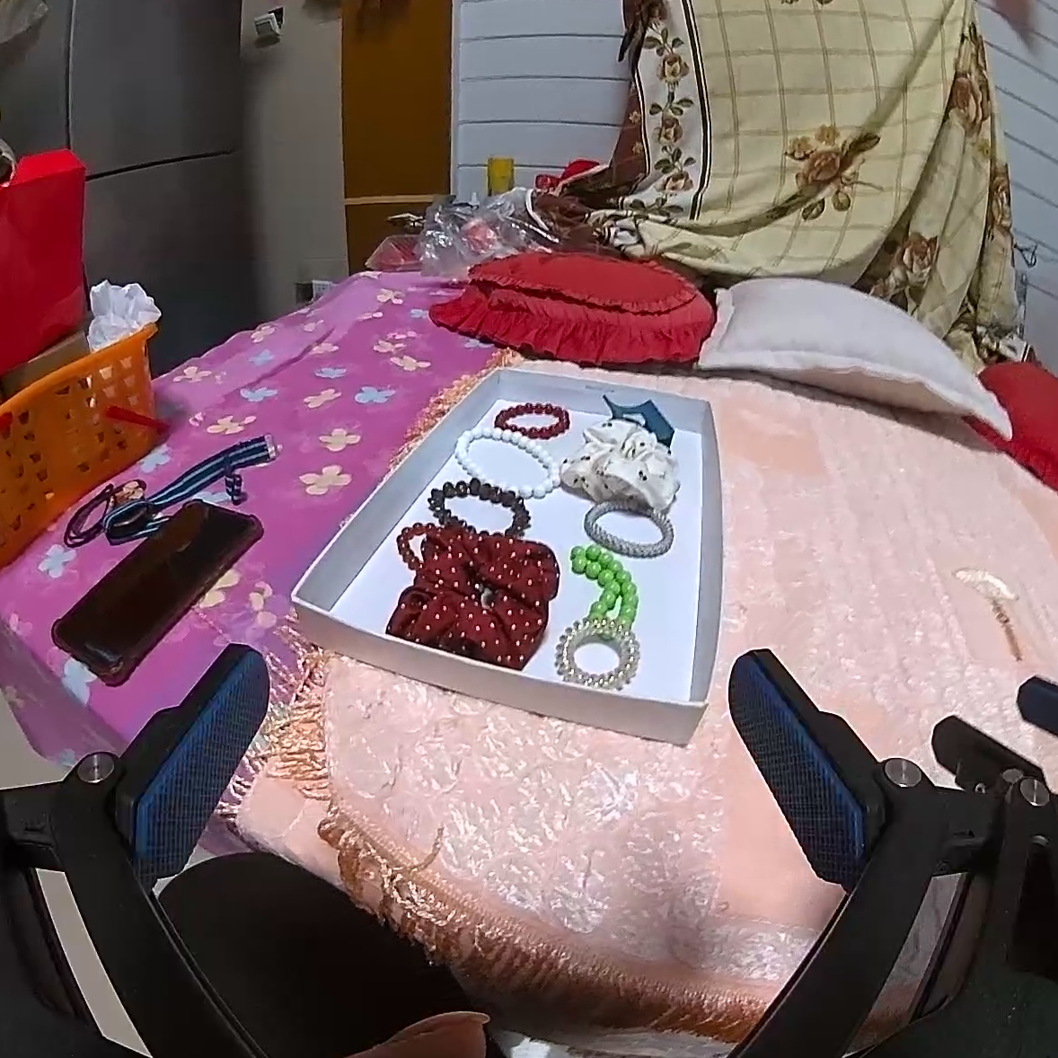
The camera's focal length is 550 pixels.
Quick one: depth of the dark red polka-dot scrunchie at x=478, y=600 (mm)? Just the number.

286

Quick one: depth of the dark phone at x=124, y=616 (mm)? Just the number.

279

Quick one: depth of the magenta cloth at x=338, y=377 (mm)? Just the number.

591

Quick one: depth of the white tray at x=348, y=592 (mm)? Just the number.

311

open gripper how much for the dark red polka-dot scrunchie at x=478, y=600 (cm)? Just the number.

7.2

